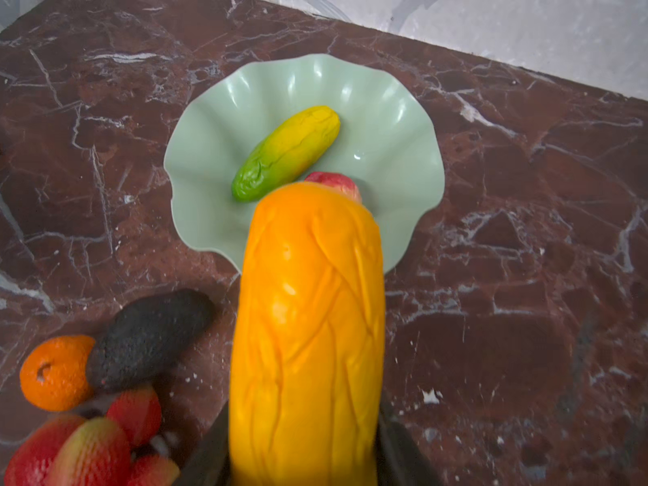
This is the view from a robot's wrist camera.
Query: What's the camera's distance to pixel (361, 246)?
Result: Approximately 7.2 centimetres.
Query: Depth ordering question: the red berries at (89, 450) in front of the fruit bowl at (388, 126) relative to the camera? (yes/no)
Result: Yes.
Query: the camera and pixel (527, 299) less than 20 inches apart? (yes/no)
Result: Yes.
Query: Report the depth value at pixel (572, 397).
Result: Maybe 22.2 centimetres.
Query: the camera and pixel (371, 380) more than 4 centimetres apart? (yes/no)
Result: Yes.
